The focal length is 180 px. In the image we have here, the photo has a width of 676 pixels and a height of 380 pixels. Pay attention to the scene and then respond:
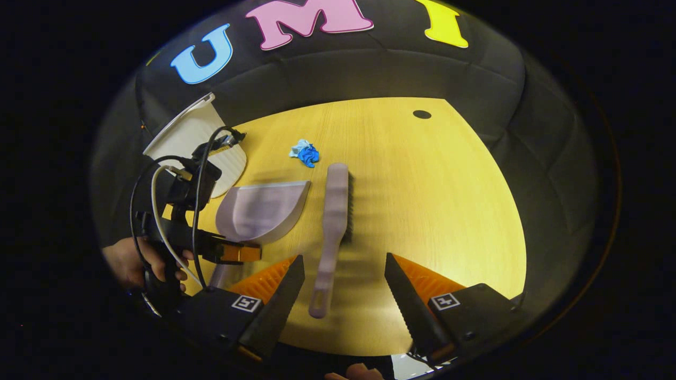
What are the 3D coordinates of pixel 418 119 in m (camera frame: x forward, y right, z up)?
(0.422, 0.235, 0.239)

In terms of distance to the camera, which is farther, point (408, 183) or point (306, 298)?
point (408, 183)

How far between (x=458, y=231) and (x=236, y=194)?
0.457m

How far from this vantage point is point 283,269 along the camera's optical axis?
0.121 meters

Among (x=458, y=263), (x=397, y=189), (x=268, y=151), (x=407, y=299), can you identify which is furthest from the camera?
(x=268, y=151)

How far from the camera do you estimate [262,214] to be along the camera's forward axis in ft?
1.026

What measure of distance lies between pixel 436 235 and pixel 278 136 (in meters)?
0.507

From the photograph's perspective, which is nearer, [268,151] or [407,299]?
[407,299]

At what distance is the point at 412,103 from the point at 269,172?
20.62 inches

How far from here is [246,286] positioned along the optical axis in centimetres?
8.9

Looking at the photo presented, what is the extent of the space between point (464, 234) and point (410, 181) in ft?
0.505

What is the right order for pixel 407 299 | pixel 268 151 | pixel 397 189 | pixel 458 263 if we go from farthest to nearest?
pixel 268 151
pixel 397 189
pixel 458 263
pixel 407 299

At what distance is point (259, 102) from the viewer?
1.751 ft

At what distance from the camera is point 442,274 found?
0.194 metres

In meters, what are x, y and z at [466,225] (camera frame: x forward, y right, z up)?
(0.229, 0.225, -0.068)

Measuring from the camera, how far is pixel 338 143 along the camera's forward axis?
0.410 metres

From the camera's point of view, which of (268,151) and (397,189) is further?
(268,151)

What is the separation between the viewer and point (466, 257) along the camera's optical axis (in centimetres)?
19.8

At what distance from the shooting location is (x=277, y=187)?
0.338m

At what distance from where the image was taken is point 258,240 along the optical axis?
25.8cm

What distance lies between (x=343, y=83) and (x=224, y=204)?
21.05 inches

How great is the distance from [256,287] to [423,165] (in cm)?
35.9

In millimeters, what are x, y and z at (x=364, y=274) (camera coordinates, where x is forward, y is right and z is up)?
(224, 40, -143)
